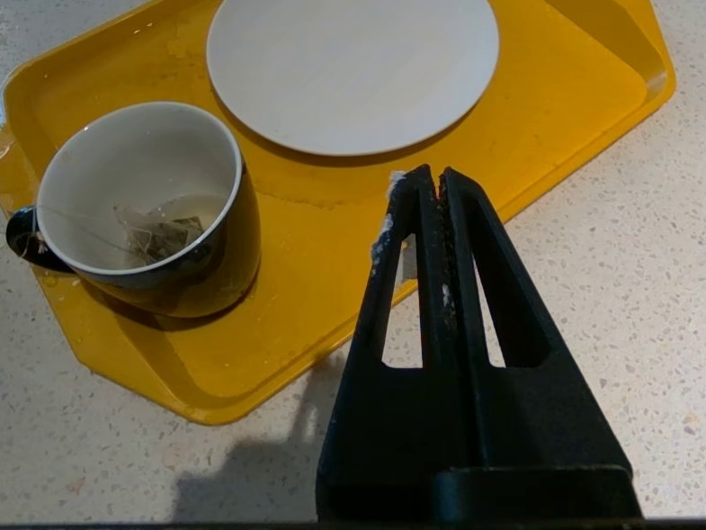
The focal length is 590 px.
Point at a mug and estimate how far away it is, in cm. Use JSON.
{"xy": [151, 157], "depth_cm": 30.1}
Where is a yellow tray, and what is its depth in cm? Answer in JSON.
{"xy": [583, 78], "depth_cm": 41.4}
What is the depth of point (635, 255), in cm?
34.7
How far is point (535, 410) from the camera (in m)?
0.08
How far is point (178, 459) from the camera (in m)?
0.29
